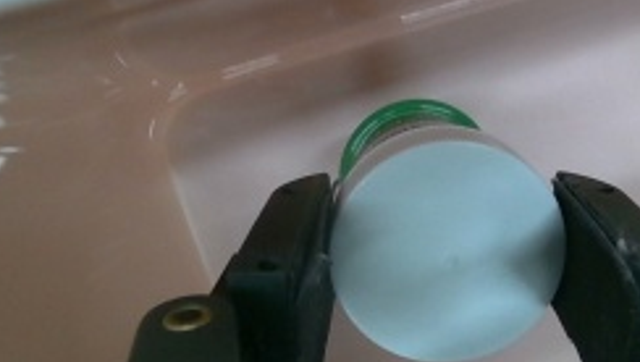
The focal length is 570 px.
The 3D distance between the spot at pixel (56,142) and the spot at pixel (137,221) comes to 3.2 cm.
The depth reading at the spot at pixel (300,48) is 16.7 cm.
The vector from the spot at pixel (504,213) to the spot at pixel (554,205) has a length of 0.8 cm.
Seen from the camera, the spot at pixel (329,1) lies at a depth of 16.4 cm.
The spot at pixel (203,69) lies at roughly 16.9 cm from the camera.
